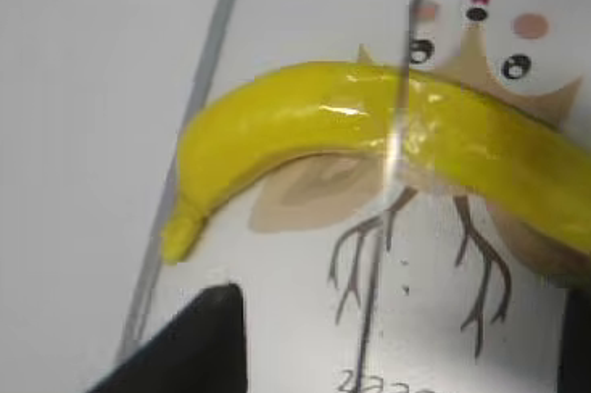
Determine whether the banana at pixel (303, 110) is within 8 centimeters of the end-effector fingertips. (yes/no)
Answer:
no
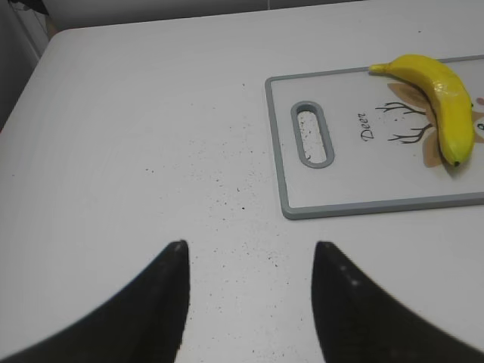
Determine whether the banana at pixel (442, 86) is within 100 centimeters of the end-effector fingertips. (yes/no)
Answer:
yes
